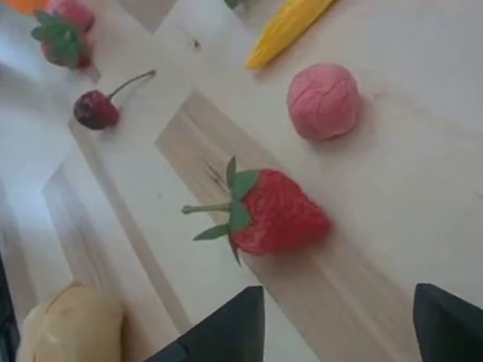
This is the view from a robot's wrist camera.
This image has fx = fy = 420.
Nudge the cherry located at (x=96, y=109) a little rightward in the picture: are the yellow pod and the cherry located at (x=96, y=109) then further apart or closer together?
Closer together.
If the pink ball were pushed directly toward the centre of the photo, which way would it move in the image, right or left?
Left.
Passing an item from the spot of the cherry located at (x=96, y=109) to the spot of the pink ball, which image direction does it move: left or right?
Right.
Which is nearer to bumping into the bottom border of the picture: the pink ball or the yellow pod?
The pink ball.
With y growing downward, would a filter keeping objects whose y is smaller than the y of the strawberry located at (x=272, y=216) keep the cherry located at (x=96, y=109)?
Yes.
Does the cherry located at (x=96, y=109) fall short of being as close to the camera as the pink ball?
Yes.
